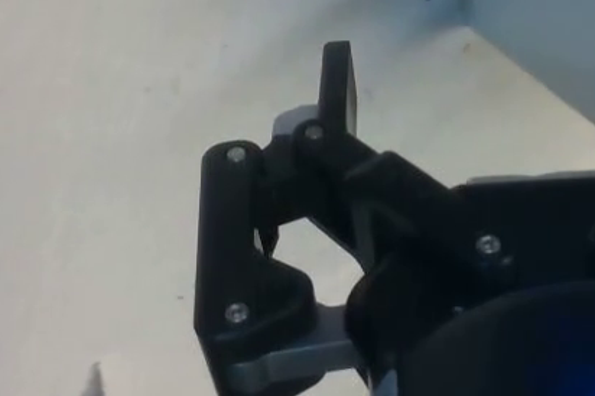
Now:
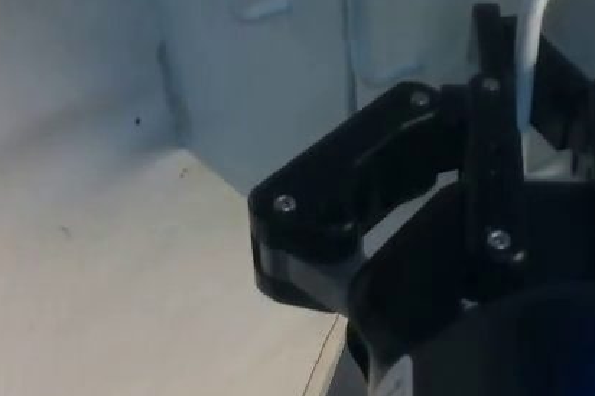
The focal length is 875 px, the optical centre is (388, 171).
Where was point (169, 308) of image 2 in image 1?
[450, 173]
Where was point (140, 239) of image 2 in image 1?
[427, 107]
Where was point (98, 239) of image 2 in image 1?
[393, 103]
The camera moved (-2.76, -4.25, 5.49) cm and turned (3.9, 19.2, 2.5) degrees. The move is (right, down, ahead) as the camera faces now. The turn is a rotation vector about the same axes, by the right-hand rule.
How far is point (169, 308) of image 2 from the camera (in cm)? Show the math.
In image 1: (450, 173)
Lens distortion: small
Corrected for the turn = (450, 173) rotated by (-3.9, -19.2, -2.5) degrees = (152, 238)
Parallax in y = 238 − 308 = -70 px
Pixels from centre = 238 − 171 = 67 px
Depth = (focal length × move down − pixels from centre × move ahead) / parallax = (875 × (-4.25) − 67 × 5.49) / (-70) = (-3718.75 − 367.83) / (-70) = -4086.58 / (-70) = 58.4 cm
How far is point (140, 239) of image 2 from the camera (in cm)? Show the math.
In image 1: (427, 107)
Lens distortion: small
Corrected for the turn = (427, 107) rotated by (-3.9, -19.2, -2.5) degrees = (125, 171)
Parallax in y = 171 − 239 = -68 px
Pixels from centre = 171 − 171 = 0 px
Depth = (focal length × move down − pixels from centre × move ahead) / parallax = (875 × (-4.25) − 0 × 5.49) / (-68) = (-3718.75 − 0) / (-68) = -3718.75 / (-68) = 54.7 cm
